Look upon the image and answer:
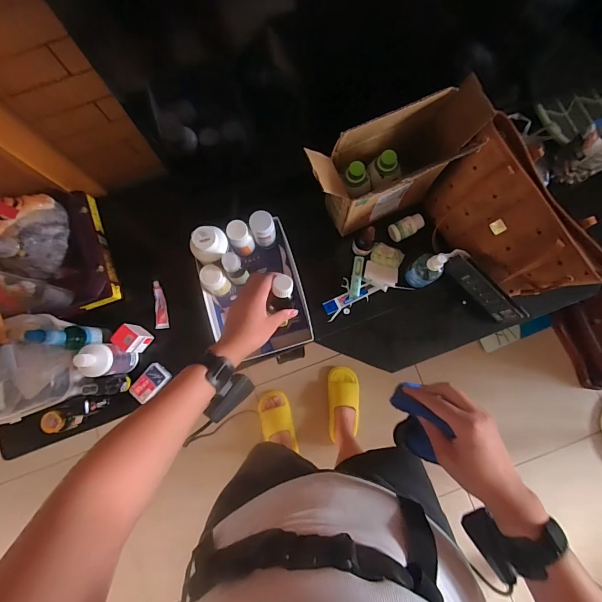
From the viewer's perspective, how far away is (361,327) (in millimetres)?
800

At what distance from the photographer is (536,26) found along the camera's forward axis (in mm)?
750

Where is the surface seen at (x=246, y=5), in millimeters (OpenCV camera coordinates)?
(-152, -824, 1009)

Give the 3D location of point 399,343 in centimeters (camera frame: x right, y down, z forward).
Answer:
(21.8, 9.5, 80.0)

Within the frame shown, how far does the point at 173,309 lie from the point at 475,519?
3.011 feet

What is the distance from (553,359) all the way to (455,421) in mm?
1227

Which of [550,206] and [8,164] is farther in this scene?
[8,164]

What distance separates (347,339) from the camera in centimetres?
79.6

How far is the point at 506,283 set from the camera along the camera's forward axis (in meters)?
0.755

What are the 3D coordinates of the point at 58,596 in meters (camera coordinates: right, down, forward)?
(-0.147, 0.179, 0.218)

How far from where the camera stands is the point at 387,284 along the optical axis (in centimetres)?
79.0

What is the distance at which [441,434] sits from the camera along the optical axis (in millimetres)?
402

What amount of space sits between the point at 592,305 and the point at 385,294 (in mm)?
787

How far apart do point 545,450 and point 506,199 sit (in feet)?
4.011

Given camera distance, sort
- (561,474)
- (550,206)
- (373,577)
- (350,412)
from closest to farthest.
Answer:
1. (373,577)
2. (550,206)
3. (350,412)
4. (561,474)

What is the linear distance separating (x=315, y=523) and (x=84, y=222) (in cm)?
72.5

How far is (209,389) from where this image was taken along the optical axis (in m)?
0.428

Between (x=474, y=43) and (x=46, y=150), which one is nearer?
(x=46, y=150)

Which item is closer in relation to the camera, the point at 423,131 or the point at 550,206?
the point at 550,206

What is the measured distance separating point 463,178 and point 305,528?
64.2 centimetres

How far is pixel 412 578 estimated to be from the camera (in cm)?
30.7

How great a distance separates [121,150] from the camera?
0.783m

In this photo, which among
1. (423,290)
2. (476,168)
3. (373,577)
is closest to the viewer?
(373,577)
